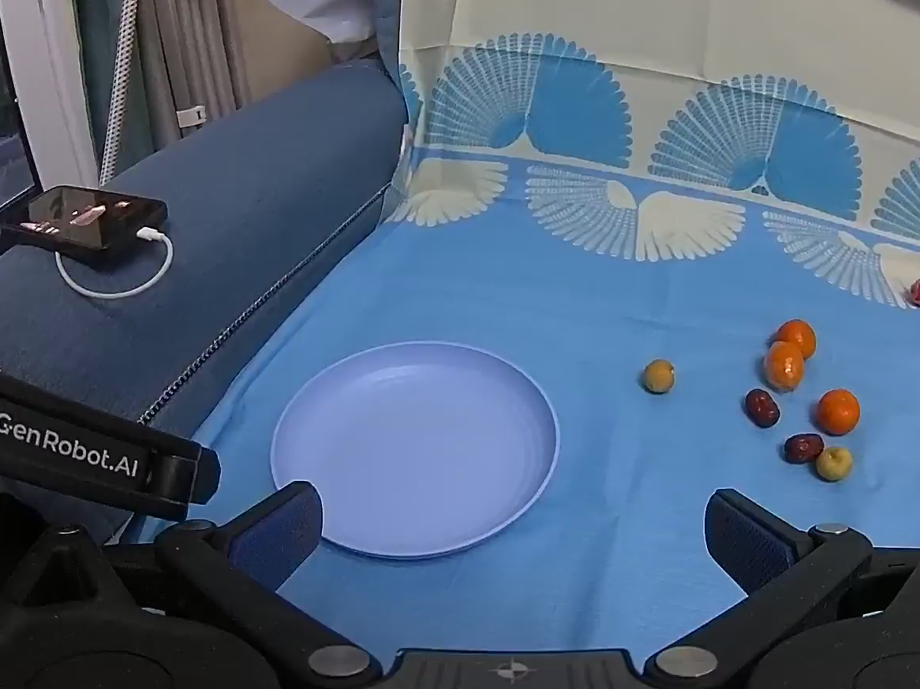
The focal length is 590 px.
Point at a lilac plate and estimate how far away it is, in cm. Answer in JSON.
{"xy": [424, 448], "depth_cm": 41.5}
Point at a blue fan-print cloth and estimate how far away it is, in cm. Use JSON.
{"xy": [608, 561], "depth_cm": 34.3}
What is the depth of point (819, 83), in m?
0.595
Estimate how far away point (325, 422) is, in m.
0.424
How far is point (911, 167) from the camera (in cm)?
60.2
